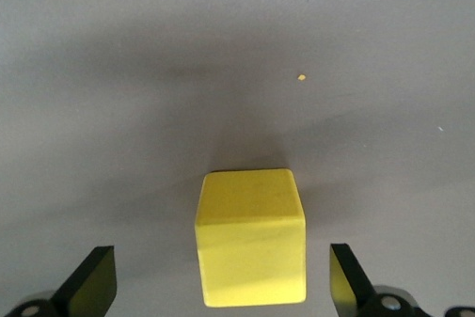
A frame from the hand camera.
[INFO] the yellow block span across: 49 mm
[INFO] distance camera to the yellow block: 160 mm
